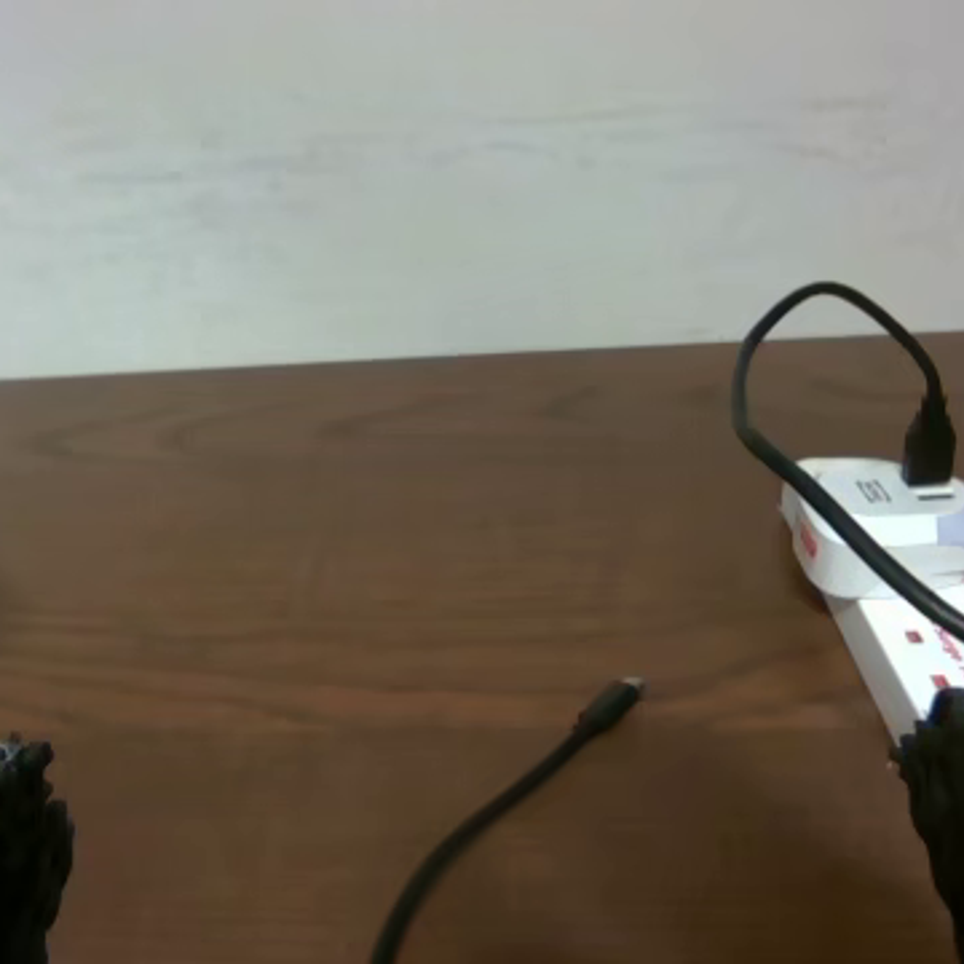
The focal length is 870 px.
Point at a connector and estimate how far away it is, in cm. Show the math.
Position in the image: (930, 440)
Edges: (929, 397), (929, 483)
Apparent size = 483 - 397 = 86 px
Real size: about 3.2 cm
Depth = focal length * real size / apparent size = 870 * 3.2 / 86 = 32.4 cm
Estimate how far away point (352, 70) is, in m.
0.53
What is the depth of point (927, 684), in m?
0.28
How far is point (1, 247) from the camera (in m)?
0.60
